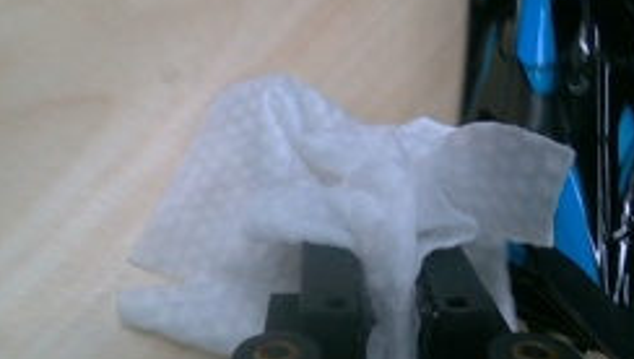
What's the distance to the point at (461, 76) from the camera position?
15.0 centimetres
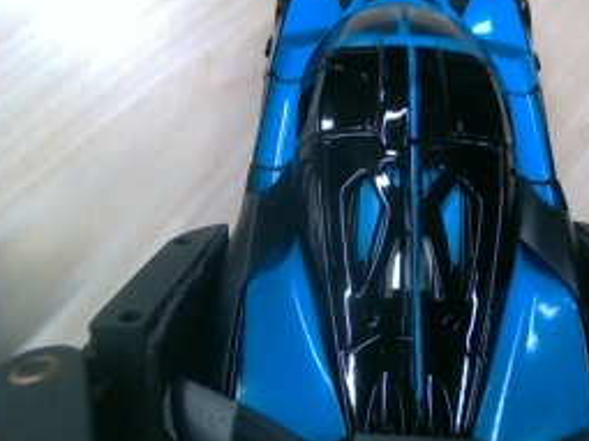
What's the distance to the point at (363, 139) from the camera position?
8.2 centimetres
